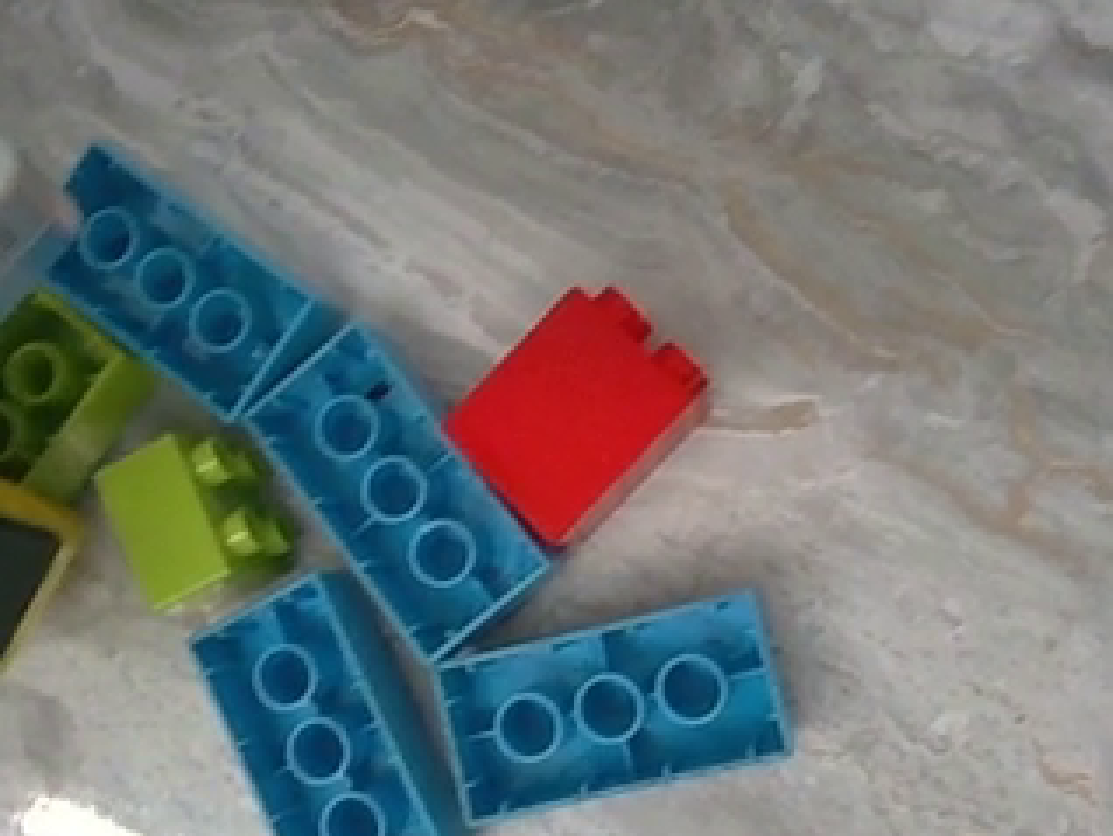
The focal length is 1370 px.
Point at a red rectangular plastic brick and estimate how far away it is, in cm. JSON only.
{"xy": [582, 404], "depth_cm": 25.6}
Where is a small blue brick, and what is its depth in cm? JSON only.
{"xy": [302, 676], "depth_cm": 28.1}
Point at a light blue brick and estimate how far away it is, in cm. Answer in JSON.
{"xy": [428, 536], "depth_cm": 27.0}
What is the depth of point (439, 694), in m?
0.264
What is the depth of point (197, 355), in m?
0.287
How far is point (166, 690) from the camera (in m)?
0.301
